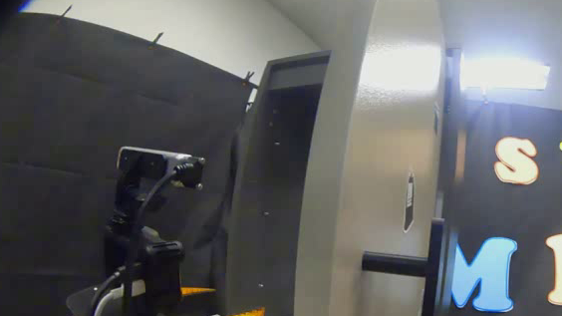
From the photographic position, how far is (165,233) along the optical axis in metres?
0.74

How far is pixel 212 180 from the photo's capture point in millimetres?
888

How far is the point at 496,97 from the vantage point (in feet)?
4.09

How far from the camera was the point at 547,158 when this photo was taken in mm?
822

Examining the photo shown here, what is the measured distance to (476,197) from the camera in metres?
0.84

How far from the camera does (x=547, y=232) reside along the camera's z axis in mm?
662

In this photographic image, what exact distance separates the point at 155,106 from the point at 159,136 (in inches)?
3.16

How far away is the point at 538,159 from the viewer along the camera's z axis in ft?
2.74

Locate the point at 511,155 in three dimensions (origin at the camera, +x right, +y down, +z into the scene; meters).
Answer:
(0.772, -0.055, 0.892)

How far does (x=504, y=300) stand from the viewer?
59.8cm

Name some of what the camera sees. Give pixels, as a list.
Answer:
- door [360, 223]

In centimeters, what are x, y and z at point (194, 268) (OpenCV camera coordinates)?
(-25.2, 31.0, 80.2)
